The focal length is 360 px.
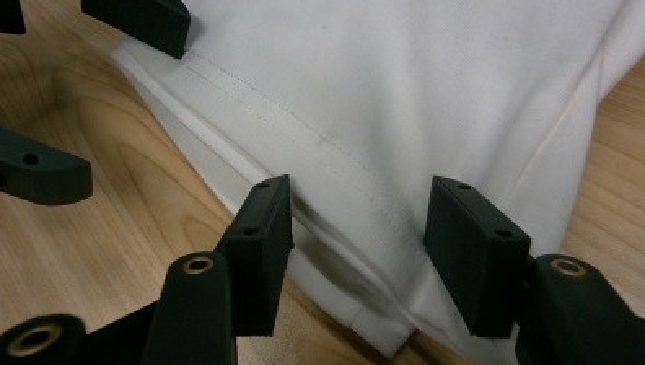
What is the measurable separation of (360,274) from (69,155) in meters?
0.082

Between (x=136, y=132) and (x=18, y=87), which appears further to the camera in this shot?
(x=18, y=87)

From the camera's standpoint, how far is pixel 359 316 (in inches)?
3.93

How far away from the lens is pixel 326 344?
103mm

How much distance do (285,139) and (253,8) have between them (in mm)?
65

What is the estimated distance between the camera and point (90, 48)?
18.0cm

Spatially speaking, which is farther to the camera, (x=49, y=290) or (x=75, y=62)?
(x=75, y=62)

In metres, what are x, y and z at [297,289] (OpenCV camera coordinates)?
(-0.007, 0.030, 0.099)

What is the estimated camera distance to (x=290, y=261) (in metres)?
0.100

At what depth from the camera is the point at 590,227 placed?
0.108m

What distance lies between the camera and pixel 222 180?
0.416 feet

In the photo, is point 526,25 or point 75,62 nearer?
point 526,25

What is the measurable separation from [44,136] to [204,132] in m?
0.087

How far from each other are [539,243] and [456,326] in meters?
0.032

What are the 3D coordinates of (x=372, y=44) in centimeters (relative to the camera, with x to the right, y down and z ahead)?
(1.6, -4.4, 11.2)

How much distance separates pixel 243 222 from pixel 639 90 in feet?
0.495

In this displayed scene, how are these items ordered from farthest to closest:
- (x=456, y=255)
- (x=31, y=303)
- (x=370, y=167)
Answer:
(x=31, y=303)
(x=370, y=167)
(x=456, y=255)

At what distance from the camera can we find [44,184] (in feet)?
0.297

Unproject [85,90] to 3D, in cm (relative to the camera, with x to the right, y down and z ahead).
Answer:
(-11.1, -4.3, 16.6)

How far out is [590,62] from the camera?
0.355ft

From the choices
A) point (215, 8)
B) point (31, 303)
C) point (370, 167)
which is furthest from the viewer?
point (215, 8)

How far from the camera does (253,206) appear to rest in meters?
0.080

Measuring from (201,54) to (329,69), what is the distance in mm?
61
